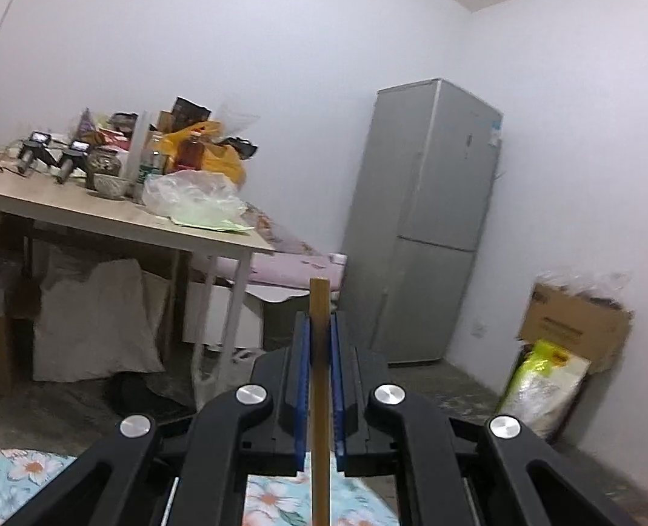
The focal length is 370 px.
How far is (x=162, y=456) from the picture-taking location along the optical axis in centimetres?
6.6

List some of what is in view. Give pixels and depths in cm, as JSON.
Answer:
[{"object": "cardboard box", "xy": [573, 325], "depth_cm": 132.8}, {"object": "grey fridge", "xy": [422, 223], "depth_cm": 192.5}, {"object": "cluttered table", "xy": [76, 205], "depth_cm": 76.0}, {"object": "wooden chopstick", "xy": [319, 452], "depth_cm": 11.6}]

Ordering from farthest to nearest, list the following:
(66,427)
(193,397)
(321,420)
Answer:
(193,397)
(66,427)
(321,420)

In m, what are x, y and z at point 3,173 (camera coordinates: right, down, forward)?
(-1.021, -0.259, 0.830)

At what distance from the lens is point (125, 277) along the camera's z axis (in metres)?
1.288

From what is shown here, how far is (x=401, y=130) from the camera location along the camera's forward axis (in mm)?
2000

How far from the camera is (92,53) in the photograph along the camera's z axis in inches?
60.52

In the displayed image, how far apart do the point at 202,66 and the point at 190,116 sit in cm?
51.9

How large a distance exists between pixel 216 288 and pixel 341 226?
0.991 meters

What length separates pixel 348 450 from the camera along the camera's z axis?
0.070 m

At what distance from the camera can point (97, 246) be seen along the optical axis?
1.526 m

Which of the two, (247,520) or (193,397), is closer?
(247,520)

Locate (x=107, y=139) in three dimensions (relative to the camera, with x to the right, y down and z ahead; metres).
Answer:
(-0.961, -0.528, 1.383)

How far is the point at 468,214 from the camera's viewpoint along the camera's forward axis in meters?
2.053

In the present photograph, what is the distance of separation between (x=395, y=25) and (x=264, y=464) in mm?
2803

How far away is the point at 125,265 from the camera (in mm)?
1296

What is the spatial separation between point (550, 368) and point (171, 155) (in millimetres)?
1692

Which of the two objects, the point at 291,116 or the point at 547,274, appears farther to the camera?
the point at 291,116
